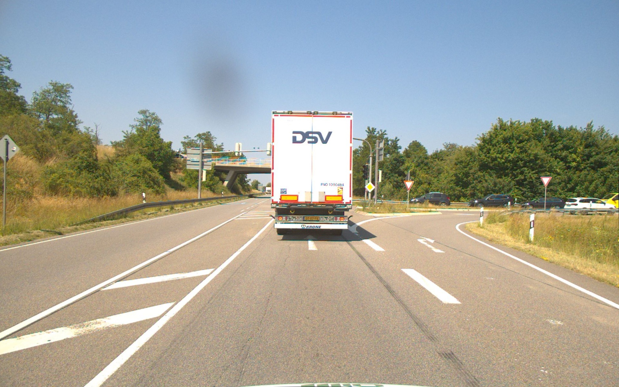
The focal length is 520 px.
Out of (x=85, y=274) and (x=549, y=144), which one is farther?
(x=549, y=144)

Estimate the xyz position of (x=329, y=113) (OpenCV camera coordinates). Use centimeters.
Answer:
(48, -229, 1625)

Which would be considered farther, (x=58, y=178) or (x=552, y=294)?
(x=58, y=178)

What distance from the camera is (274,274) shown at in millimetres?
9355

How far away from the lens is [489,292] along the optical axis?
802cm

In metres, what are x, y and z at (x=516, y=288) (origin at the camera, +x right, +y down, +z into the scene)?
(3.30, 1.52, 8.51)

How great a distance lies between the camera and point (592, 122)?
6575cm

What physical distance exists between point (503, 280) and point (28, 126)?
38988 millimetres

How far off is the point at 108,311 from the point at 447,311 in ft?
14.1

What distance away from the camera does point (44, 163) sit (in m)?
37.9

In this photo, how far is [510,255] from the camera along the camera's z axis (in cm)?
1330

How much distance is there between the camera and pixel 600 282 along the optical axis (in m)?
9.36

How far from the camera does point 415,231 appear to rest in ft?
69.0

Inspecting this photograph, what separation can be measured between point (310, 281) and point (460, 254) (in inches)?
225

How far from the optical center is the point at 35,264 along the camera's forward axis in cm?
1039

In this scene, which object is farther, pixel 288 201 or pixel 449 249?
pixel 288 201

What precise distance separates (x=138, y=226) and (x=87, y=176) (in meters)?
15.8

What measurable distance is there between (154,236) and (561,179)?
2215 inches

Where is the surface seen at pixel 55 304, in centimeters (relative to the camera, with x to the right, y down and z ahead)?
(-339, 142, 681)

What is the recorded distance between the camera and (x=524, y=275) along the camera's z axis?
9797mm

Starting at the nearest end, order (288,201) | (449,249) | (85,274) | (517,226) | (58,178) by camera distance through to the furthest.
(85,274) < (449,249) < (288,201) < (517,226) < (58,178)

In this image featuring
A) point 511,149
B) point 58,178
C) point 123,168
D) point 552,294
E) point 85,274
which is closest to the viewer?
point 552,294

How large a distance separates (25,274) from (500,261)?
31.7 feet
